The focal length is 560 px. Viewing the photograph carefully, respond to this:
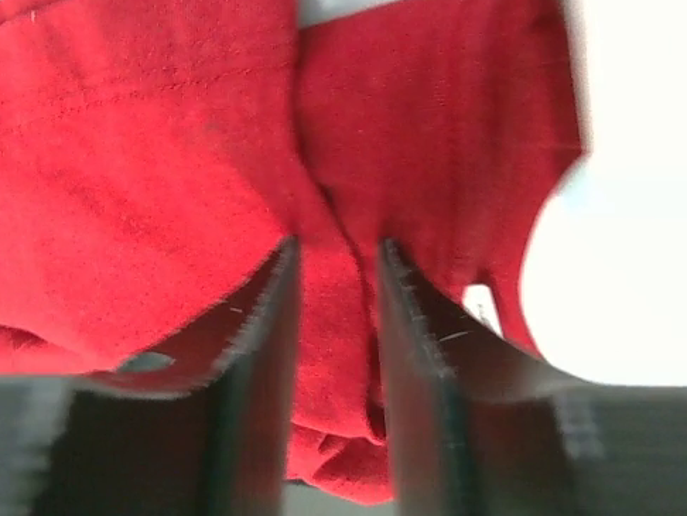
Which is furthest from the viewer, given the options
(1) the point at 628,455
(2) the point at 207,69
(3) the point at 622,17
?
(2) the point at 207,69

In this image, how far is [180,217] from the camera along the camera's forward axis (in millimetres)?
169

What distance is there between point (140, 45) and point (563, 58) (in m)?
0.108

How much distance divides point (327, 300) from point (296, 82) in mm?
62

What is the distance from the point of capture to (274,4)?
5.33 inches

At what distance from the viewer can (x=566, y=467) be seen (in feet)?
0.112

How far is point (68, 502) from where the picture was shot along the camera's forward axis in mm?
38

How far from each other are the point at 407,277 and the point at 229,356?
5.5cm

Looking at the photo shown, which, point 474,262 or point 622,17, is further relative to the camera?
point 474,262

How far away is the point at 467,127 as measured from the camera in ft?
0.468

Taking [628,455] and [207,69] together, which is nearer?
[628,455]

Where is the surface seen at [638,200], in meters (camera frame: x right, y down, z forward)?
(0.069, -0.014, 0.128)

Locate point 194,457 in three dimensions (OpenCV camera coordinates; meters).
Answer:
(-0.016, 0.021, 0.059)

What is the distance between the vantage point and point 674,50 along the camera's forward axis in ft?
0.342

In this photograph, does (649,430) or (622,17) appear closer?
(649,430)

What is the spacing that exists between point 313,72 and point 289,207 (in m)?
0.038

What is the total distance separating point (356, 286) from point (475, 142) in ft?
0.171

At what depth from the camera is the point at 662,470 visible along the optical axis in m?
0.033

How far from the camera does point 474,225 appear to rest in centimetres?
15.7

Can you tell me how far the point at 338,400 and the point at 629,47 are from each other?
12.1 cm

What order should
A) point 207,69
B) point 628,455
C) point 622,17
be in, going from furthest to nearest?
point 207,69, point 622,17, point 628,455

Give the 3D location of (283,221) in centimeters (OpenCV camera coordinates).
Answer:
(-1.8, -1.1, 16.1)

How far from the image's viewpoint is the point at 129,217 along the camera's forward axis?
0.175 m
